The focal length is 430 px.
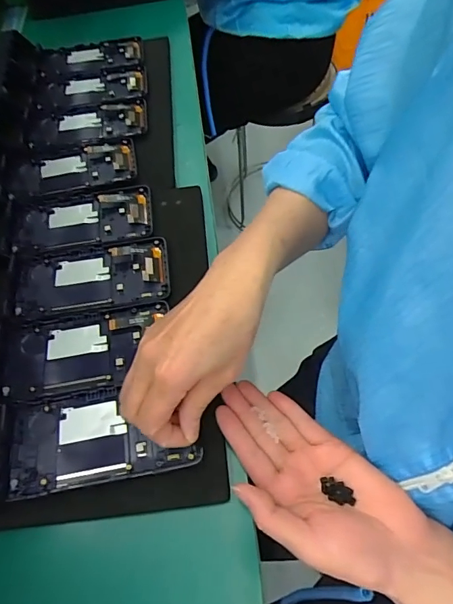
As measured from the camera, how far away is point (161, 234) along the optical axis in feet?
1.55

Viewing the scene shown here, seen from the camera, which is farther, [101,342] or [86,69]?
[86,69]

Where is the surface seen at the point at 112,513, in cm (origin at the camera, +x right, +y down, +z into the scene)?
(-9.0, 16.7, 34.3)

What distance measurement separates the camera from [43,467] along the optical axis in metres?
0.35

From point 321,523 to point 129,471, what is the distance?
15.2cm

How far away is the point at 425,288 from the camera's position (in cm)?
27.2

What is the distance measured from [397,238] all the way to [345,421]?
0.843 feet

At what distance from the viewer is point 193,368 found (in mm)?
301

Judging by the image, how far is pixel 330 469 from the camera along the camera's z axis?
33.3cm

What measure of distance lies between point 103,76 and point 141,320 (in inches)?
15.87

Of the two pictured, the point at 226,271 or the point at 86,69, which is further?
the point at 86,69

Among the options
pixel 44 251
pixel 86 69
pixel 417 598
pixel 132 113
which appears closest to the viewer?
pixel 417 598

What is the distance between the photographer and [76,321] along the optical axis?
420mm

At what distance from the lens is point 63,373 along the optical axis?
0.40 meters

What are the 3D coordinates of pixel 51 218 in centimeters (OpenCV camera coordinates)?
(-19.8, -9.5, 49.1)

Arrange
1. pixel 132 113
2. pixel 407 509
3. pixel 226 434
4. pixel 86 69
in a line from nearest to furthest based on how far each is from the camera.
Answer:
pixel 407 509
pixel 226 434
pixel 132 113
pixel 86 69

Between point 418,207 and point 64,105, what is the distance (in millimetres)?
511

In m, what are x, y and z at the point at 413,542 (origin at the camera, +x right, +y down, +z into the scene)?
(0.126, 0.162, 0.291)

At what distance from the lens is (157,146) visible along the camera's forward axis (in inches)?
21.49

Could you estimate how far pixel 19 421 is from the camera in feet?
1.23

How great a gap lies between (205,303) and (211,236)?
0.20 m

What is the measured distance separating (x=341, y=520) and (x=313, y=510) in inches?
0.80

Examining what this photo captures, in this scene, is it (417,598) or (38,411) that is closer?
(417,598)
